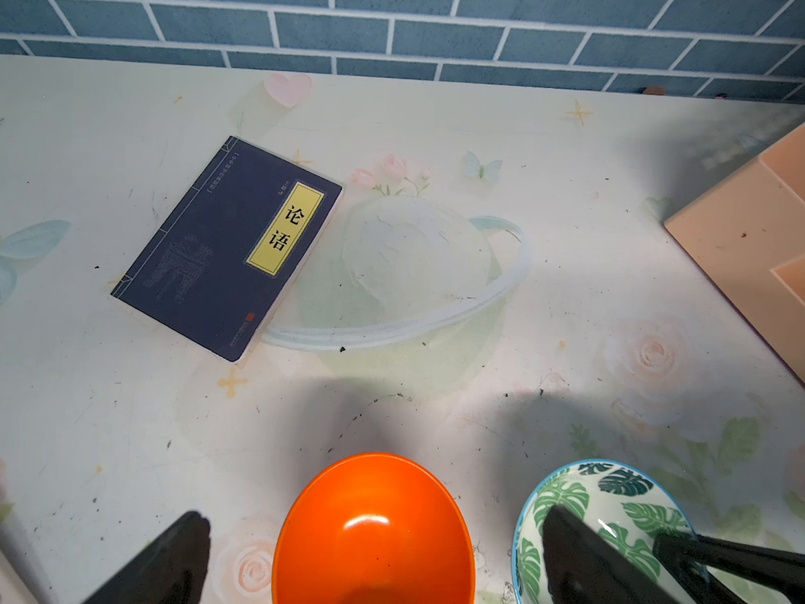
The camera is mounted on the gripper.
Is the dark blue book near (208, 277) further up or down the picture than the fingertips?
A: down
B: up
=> B
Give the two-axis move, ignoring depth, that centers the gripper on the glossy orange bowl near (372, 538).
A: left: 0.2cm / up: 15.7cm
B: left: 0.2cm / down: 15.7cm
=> B
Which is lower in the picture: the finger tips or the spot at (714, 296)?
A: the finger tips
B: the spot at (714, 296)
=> A
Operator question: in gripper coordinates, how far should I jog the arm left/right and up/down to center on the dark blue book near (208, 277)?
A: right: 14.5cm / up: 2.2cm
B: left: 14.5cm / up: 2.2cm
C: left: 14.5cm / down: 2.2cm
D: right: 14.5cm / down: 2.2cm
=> C
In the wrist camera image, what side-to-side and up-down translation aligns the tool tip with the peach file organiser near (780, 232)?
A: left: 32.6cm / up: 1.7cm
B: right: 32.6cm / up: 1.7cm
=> B
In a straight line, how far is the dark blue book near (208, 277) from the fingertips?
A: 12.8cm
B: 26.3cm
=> B
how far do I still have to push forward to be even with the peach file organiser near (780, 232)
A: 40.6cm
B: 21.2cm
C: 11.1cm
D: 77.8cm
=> B
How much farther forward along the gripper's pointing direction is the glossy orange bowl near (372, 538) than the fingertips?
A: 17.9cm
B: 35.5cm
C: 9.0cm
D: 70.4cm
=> C
